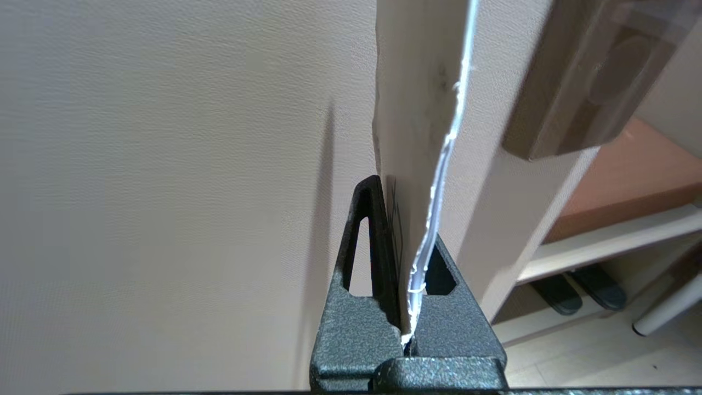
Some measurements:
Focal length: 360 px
Input: Which is the more faraway one, the brown plate seen at (575, 87) or the surface at (460, 147)?
Output: The surface at (460, 147), I'd say.
Input: Range to the surface at (305, 337)?
Output: The depth is 31.7 centimetres.
Input: Measure the surface at (305, 337) to the brown plate seen at (575, 87), straight line.
Output: I get 27.3 centimetres.
Input: Work out which of the surface at (230, 148) and the surface at (567, 141) is closer to the camera.
Output: The surface at (230, 148), by the look of it.
Input: How far away does the surface at (248, 193) sit from the point where this was shot?
Output: Close to 18.6 centimetres.
Input: Quick one: depth of the surface at (115, 126)?
Output: The surface at (115, 126) sits about 14.3 centimetres away.
Input: How far from the camera would you say the surface at (564, 38) is?
Output: Roughly 16.8 centimetres.
